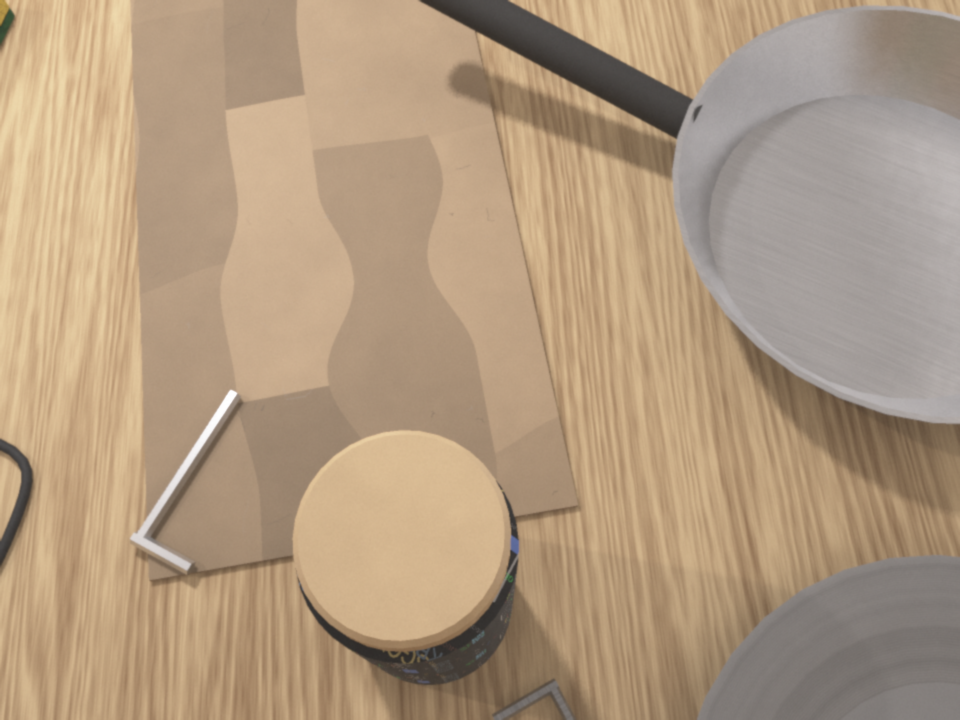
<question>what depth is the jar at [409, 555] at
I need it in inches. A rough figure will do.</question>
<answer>11 inches</answer>
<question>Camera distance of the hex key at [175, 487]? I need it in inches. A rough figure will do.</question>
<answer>17 inches</answer>
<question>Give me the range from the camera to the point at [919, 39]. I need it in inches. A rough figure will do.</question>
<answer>20 inches</answer>
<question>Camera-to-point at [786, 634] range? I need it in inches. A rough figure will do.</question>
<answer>16 inches</answer>
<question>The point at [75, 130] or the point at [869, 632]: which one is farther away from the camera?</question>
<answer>the point at [75, 130]</answer>
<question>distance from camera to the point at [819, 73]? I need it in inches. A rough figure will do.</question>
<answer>20 inches</answer>
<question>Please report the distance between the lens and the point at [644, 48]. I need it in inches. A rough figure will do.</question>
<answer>21 inches</answer>
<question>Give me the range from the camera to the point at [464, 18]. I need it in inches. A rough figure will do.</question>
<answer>19 inches</answer>
